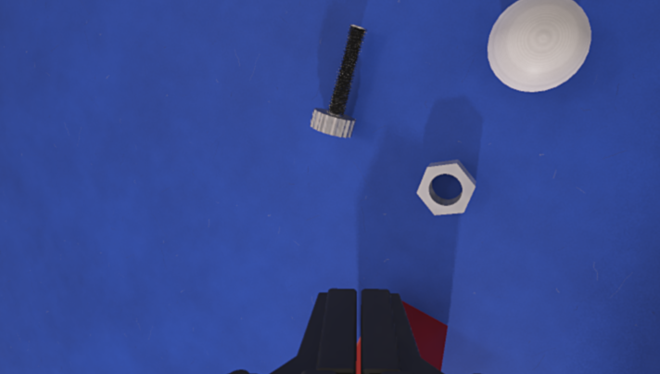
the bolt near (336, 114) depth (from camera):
20 centimetres
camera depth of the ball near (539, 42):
14 centimetres
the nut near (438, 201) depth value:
20 centimetres
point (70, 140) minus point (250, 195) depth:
5 centimetres
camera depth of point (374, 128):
21 centimetres
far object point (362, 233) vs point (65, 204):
point (65, 204)
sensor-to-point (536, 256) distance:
20 centimetres
